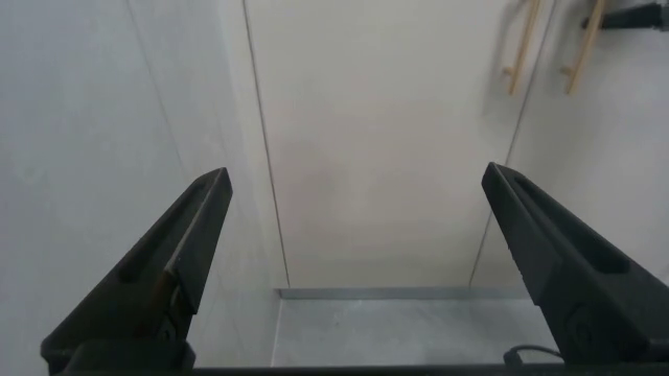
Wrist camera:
For the spot at pixel (364, 324) versus the spot at pixel (350, 49), closer to the camera is the spot at pixel (350, 49).
The estimated depth of the spot at pixel (306, 96) from the camera is 60.9 centimeters.
Ranking the spot at pixel (338, 166) and the spot at pixel (454, 68) by depth, the farther comes out as the spot at pixel (338, 166).
From the look of it, the spot at pixel (435, 347) is 79.4 centimeters from the camera.
The camera's distance to the spot at pixel (314, 338) comes out to 80.9 centimeters.
The direct distance between the spot at pixel (364, 324) and the spot at pixel (435, 347) works out to 17.3 centimeters.
